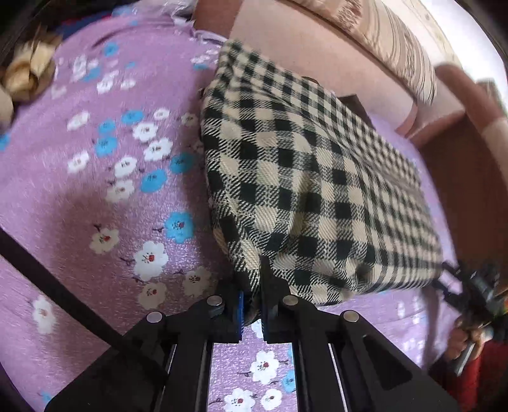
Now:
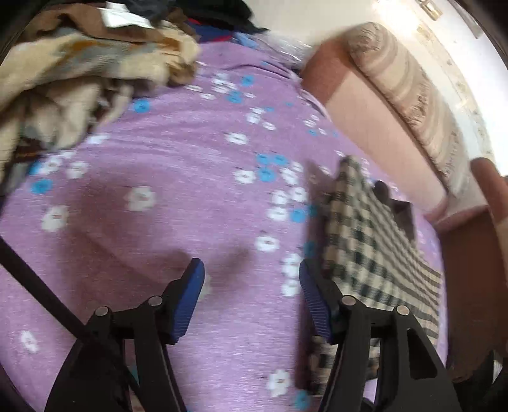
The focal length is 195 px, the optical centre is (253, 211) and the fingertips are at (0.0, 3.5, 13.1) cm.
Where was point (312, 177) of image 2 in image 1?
[187, 117]
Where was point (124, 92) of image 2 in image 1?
out of view
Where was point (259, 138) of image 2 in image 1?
[108, 104]
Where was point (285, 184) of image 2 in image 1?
[135, 144]
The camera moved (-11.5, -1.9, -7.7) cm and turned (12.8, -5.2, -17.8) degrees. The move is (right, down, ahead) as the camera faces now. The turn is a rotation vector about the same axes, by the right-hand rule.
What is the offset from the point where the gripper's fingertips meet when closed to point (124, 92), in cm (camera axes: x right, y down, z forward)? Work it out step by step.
Same point in image 1: out of view, so can't triangulate
Depth ≈ 14.6 cm
Right of the camera ≈ -13.9 cm
Down from the camera ≈ -13.0 cm
Offset = (right, down, depth) - fingertips = (-13.9, -13.0, 14.6) - (0.0, 3.5, 13.1) = (-13.9, -16.5, 1.5) cm
Between the fingers? no
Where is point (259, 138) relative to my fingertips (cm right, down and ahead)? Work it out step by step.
Same point in image 1: (108, 104)
Lens distortion: too large to triangulate
Depth ≈ 26.0 cm
Right of the camera ≈ 0.8 cm
Down from the camera ≈ -10.3 cm
Offset = (right, down, depth) - fingertips = (0.8, -10.3, 26.0) - (0.0, 3.5, 13.1) = (0.8, -13.8, 12.9) cm
Between the fingers? no
